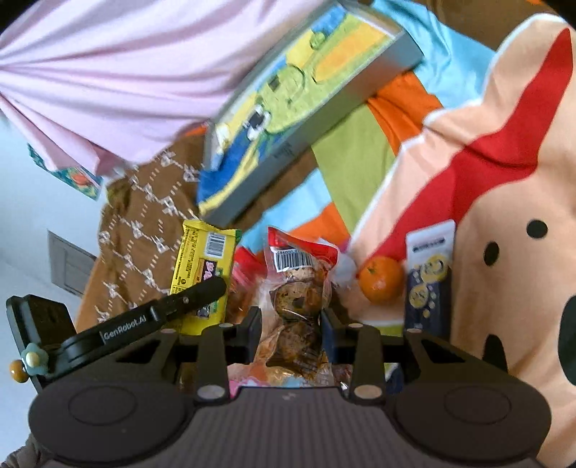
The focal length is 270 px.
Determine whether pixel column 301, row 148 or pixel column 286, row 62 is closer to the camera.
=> Pixel column 301, row 148 is the nearer one.
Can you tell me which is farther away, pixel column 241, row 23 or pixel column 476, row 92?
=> That would be pixel column 241, row 23.
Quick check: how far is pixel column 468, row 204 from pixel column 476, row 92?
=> It's about 3.9 in.
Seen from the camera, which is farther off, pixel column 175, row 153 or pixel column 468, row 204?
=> Probably pixel column 175, row 153.
